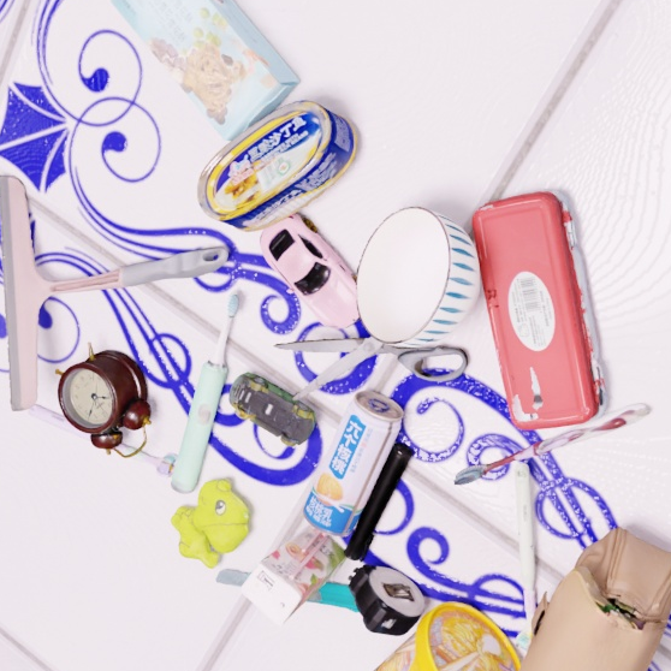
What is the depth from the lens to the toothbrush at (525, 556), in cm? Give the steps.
Edges: (525, 462), (528, 646)
Physical size across the view ≈ 16.7 cm
Size in the image = √((528 − 525)² + (646 − 462)²) = 184 px
Focal length ≈ 1100 px
Distance from the camera = focal length × physical size ÷ size in the image = 1100 × 16.7 ÷ 184 = 99.8 cm
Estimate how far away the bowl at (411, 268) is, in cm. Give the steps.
Edges: (418, 207), (418, 347)
Physical size across the view ≈ 11.8 cm
Size in the image = 347 − 207 = 140 px
Distance from the camera = focal length × physical size ÷ size in the image = 1100 × 11.8 ÷ 140 = 92.7 cm
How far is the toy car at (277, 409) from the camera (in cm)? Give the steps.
Edges: (232, 385), (312, 432)
Physical size across the view ≈ 9.0 cm
Size in the image = √((312 − 232)² + (432 − 385)²) = 93 px
Distance from the camera = focal length × physical size ÷ size in the image = 1100 × 9.0 ÷ 93 = 106.5 cm
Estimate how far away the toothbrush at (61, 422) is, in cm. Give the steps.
Edges: (27, 412), (172, 467)
Physical size across the view ≈ 16.7 cm
Size in the image = √((172 − 27)² + (467 − 412)²) = 155 px
Distance from the camera = focal length × physical size ÷ size in the image = 1100 × 16.7 ÷ 155 = 118.5 cm
